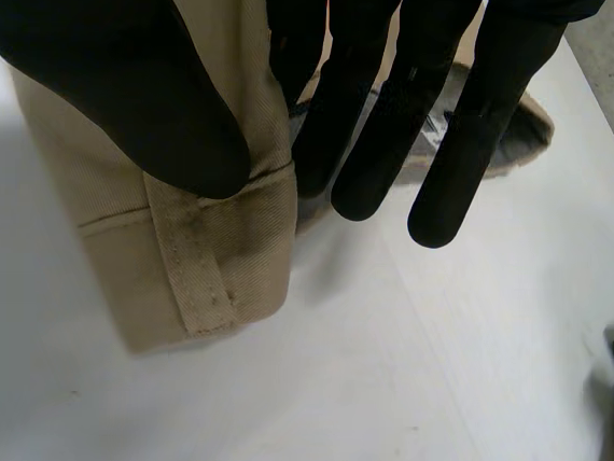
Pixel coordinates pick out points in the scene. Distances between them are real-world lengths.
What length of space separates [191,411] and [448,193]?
0.10 metres

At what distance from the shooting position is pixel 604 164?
1.608 ft

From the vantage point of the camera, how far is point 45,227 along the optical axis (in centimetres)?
12.5

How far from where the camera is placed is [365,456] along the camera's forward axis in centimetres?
16.0

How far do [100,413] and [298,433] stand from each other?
66mm

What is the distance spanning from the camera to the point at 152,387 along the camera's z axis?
0.13 metres

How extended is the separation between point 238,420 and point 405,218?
129mm

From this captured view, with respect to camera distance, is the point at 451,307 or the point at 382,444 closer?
the point at 382,444

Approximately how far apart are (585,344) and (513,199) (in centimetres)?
11.1

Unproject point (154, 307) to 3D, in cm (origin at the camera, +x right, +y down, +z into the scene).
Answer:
(-4.6, 2.3, 12.7)

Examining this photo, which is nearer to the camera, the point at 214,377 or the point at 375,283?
the point at 214,377

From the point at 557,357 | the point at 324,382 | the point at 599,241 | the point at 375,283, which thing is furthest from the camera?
the point at 599,241

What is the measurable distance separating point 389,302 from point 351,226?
38 millimetres

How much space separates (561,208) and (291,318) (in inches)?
11.68

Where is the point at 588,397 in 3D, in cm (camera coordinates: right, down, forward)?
(18.0, 10.7, 27.0)

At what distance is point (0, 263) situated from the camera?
116mm

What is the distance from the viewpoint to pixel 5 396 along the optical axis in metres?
0.11

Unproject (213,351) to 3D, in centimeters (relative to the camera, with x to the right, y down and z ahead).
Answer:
(-3.1, 4.0, 14.0)

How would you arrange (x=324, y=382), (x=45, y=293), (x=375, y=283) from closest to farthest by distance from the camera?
(x=45, y=293), (x=324, y=382), (x=375, y=283)

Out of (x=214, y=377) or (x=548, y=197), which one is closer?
(x=214, y=377)

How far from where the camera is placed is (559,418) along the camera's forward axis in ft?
0.80

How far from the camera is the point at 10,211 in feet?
0.40

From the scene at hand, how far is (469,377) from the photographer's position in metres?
0.21
